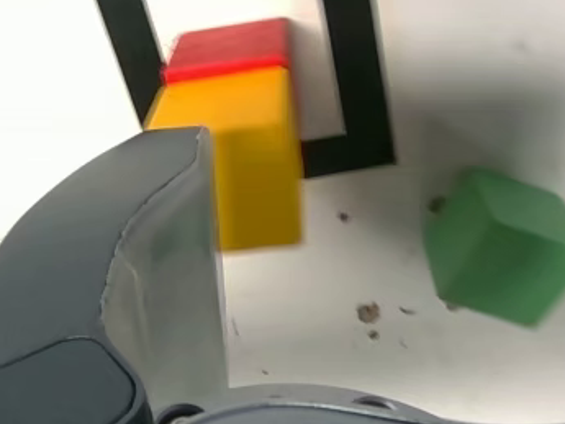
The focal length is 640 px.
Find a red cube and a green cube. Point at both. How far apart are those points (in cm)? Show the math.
Red cube: pixel (226, 48), depth ≈ 21.2 cm
Green cube: pixel (506, 244), depth ≈ 22.3 cm
Offset across the image ≈ 11.9 cm
Depth offset = 22.3 − 21.2 = 1.1 cm
Straight-line distance = √(offset across the image² + depth offset²) = √(11.9² + 1.1²) = 12.0 cm
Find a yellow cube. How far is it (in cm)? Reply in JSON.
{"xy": [244, 154], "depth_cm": 16.8}
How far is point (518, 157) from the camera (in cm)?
24.8
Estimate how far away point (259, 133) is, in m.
0.166
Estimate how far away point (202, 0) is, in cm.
23.0
